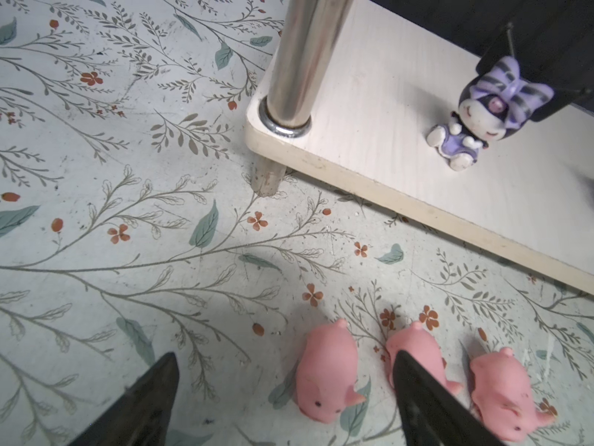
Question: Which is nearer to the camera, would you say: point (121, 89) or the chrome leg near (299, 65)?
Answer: chrome leg near (299, 65)

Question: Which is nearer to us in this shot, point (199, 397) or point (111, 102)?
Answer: point (199, 397)

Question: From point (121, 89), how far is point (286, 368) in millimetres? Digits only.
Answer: 227

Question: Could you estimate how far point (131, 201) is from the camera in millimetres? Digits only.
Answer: 159

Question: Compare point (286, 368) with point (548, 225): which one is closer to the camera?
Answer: point (286, 368)

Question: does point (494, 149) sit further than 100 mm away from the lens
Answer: yes

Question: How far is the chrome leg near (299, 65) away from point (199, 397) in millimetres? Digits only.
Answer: 160

